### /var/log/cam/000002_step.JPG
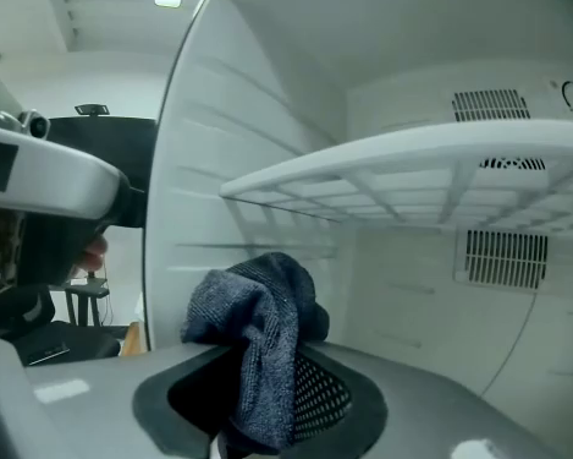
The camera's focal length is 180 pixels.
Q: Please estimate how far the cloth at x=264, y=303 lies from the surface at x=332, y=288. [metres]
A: roughly 0.137 m
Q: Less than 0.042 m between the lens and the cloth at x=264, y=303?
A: no
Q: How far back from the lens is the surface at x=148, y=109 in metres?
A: roughly 1.231 m
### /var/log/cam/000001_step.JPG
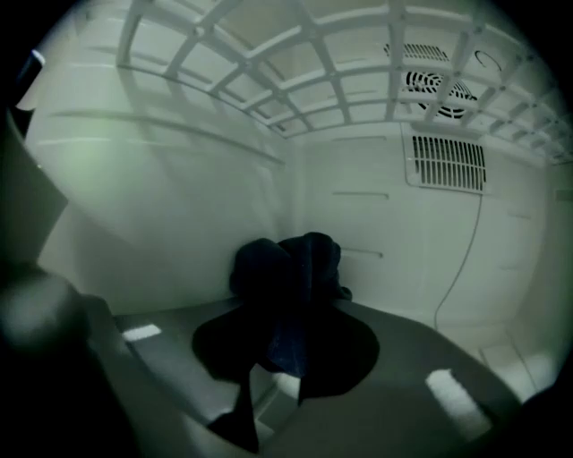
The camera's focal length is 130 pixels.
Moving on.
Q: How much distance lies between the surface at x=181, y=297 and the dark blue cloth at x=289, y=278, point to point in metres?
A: roughly 0.069 m
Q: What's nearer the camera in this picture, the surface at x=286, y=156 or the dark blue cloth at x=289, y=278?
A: the dark blue cloth at x=289, y=278
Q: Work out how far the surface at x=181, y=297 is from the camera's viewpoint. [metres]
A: roughly 0.061 m
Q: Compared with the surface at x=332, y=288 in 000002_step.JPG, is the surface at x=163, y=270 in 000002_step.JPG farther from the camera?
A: no
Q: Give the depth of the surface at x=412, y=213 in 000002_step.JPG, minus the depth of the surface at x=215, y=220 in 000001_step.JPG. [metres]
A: 0.054 m
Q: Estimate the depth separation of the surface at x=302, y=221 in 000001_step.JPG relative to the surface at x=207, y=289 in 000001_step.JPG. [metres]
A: roughly 0.085 m
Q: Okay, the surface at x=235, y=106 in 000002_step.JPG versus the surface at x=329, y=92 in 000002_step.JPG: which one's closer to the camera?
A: the surface at x=235, y=106 in 000002_step.JPG
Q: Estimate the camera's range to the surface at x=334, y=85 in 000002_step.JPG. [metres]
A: roughly 0.206 m
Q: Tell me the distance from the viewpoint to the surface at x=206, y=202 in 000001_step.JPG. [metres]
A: roughly 0.073 m
